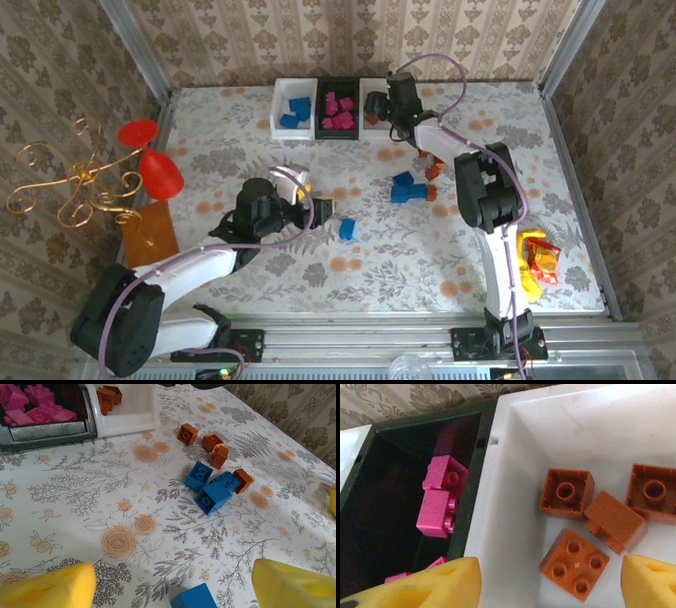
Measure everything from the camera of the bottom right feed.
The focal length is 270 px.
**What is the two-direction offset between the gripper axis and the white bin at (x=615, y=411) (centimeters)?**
4.0 centimeters right, then 3.2 centimeters up

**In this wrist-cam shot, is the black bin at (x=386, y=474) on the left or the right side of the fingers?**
left

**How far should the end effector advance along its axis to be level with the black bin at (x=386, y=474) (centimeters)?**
around 12.7 centimeters

